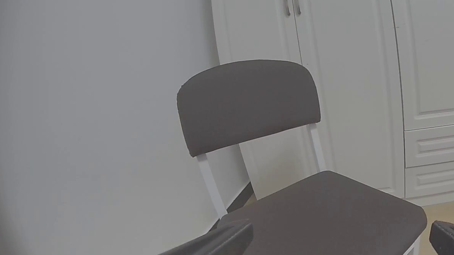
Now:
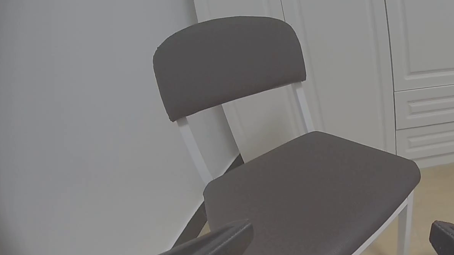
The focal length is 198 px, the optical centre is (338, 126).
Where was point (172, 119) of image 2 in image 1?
[192, 155]
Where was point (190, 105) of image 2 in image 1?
[210, 143]
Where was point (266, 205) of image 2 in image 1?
[280, 245]
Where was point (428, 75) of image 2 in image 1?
[437, 114]
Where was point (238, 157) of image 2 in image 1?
[249, 185]
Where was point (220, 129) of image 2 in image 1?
[233, 158]
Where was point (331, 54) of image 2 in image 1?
[344, 94]
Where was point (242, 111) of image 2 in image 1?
[255, 144]
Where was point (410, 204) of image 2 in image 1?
[416, 246]
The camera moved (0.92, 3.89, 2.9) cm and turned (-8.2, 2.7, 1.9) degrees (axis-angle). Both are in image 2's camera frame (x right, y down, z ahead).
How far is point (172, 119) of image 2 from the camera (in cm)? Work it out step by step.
Match in image 1: (192, 155)
Lens distortion: too large to triangulate
Depth by eye ~ 36.8 cm
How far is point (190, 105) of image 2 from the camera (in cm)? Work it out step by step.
Match in image 1: (210, 143)
Lens distortion: too large to triangulate
Depth by eye ~ 37.9 cm
